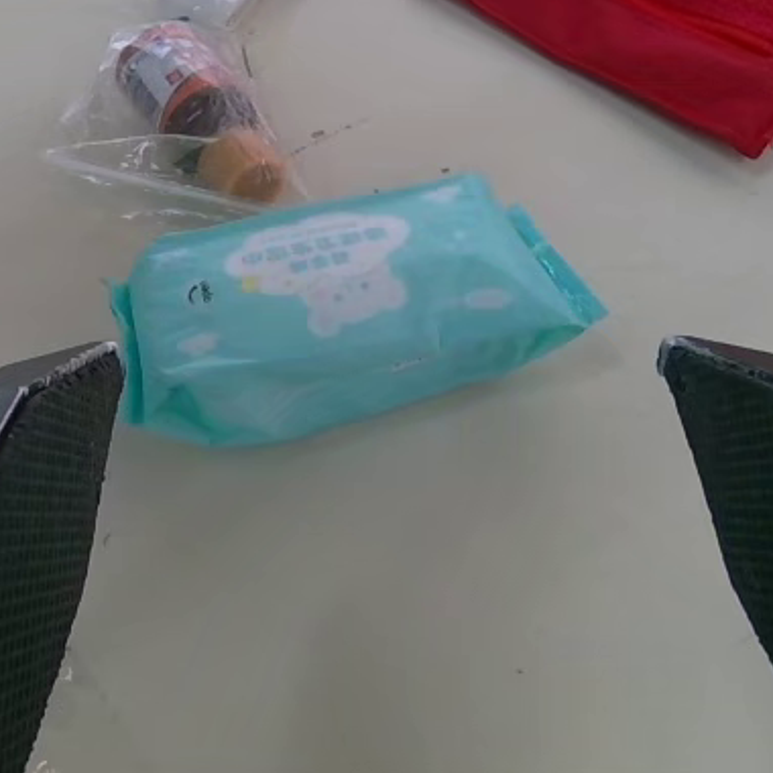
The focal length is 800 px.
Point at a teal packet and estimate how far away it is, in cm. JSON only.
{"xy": [287, 324], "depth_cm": 15.8}
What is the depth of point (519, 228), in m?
0.185
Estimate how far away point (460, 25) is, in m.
0.261
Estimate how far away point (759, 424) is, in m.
0.081
